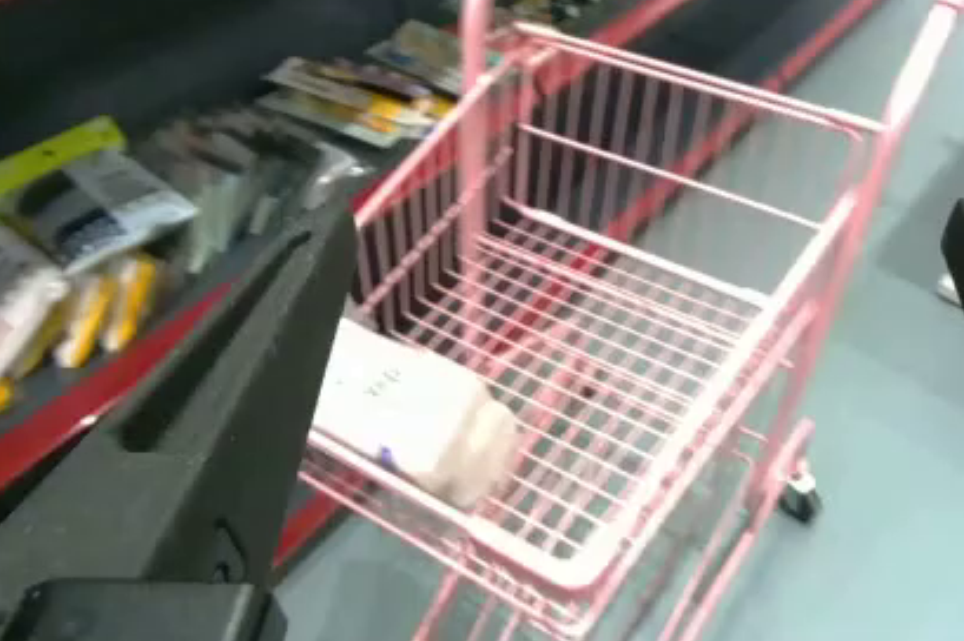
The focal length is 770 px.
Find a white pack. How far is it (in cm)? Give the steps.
Position in the image: (416, 420)
Opposite edges: (389, 470), (445, 359)
Span in pixels = sqrt((445 - 389)^2 + (470 - 359)^2) = 124 px
Actual span ≈ 7.9 cm
Distance from the camera = focal length * actual span / span in pixels = 770 * 7.9 / 124 = 49.1 cm
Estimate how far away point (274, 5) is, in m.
1.10
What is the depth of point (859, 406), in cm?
131.5
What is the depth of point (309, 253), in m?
0.11
